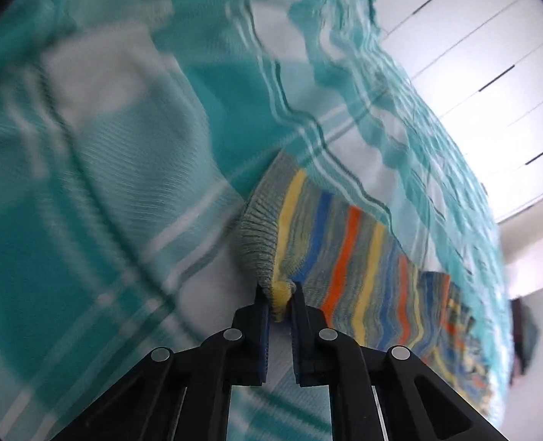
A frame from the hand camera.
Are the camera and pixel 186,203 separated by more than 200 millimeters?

No.

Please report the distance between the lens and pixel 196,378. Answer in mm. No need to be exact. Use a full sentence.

Pixel 196,378 has a depth from the camera of 52 millimeters.

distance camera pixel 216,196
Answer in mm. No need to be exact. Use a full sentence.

The depth of pixel 216,196 is 117 millimeters.

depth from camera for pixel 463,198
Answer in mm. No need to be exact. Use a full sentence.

The estimated depth of pixel 463,198 from the camera is 581 millimeters.

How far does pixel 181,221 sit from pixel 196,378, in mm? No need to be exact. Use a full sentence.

From pixel 196,378 to pixel 181,221 it is 69 millimeters.

